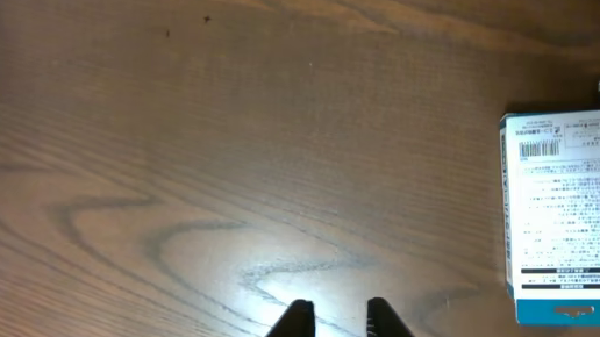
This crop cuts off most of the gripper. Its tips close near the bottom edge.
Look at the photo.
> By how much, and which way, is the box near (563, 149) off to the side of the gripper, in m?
right: 0.157
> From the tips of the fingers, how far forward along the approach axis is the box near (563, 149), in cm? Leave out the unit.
17.6
